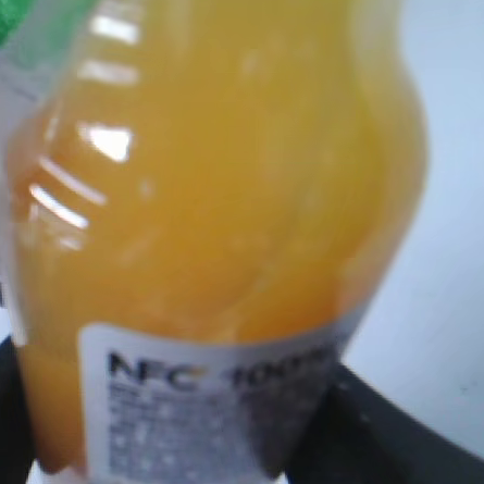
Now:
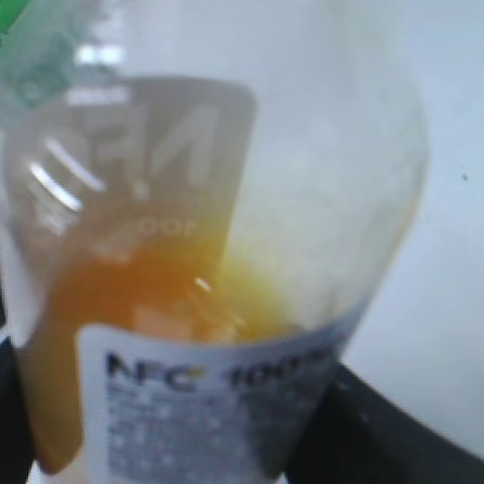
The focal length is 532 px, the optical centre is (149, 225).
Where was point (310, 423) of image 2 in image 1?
on the gripper
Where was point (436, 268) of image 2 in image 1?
out of view
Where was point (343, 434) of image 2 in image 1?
on the gripper
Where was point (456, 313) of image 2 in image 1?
out of view
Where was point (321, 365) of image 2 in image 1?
on the gripper
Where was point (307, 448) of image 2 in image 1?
on the gripper
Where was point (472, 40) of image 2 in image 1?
out of view
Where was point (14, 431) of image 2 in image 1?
on the gripper
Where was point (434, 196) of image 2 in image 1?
out of view
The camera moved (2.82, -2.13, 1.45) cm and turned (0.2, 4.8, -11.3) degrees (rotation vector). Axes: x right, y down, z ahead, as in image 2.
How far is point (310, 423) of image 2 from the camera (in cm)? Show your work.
In image 1: it moves with the camera, so can't triangulate
Estimated depth: about 9.5 cm
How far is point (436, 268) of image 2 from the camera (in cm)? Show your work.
In image 1: out of view, so can't triangulate
Estimated depth: about 22.4 cm
